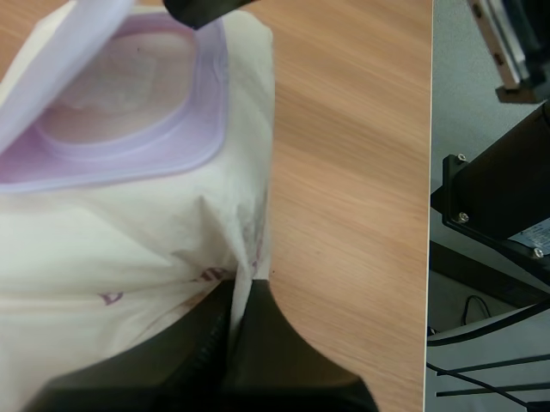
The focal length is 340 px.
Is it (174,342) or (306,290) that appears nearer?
(174,342)

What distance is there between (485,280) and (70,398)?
1.522 m

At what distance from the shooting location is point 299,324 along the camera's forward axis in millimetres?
179

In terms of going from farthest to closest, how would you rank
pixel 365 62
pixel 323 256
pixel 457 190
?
pixel 365 62 → pixel 457 190 → pixel 323 256

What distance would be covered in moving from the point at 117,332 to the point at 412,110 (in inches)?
12.06

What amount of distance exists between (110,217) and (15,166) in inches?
2.74

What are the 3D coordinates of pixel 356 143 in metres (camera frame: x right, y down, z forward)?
(0.061, -0.050, 0.271)

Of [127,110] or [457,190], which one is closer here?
[127,110]

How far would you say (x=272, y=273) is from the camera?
19.0 centimetres

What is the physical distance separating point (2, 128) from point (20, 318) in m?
0.104

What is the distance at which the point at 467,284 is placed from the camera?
1.287m

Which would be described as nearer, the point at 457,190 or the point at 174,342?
the point at 174,342

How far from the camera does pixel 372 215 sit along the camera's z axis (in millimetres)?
236

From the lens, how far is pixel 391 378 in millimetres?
180

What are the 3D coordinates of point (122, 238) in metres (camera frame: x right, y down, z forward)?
(-0.067, 0.014, 0.141)

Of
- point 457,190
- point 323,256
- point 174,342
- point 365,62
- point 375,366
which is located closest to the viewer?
point 174,342

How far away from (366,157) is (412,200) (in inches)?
1.93

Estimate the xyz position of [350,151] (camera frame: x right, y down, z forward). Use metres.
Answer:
(0.054, -0.043, 0.264)

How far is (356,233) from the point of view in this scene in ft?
0.732

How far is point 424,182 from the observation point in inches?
10.73

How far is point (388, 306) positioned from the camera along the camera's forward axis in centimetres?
20.2

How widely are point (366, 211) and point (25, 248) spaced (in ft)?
0.636

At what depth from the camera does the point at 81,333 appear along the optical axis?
5.37 inches
